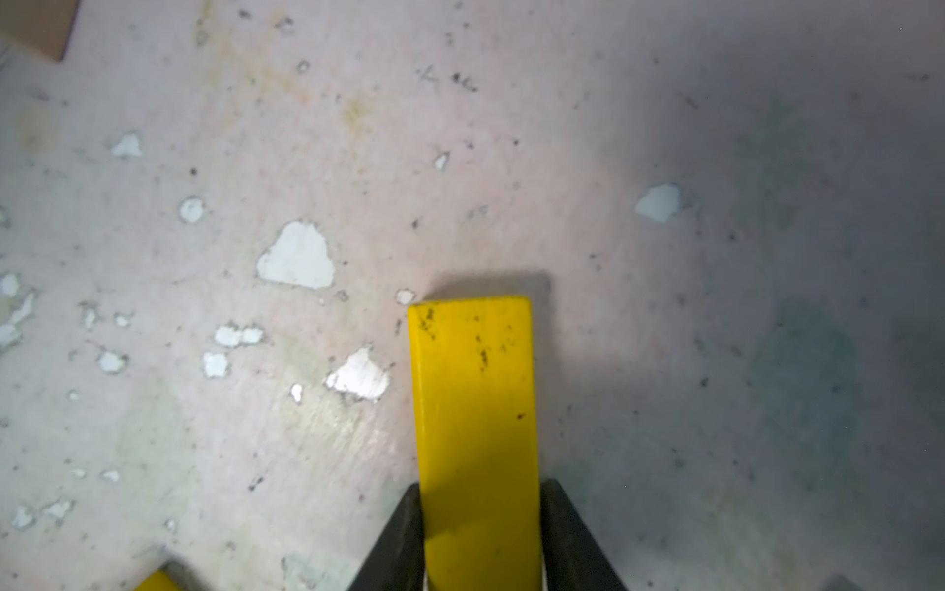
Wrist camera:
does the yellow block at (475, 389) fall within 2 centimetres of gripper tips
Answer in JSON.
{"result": false}
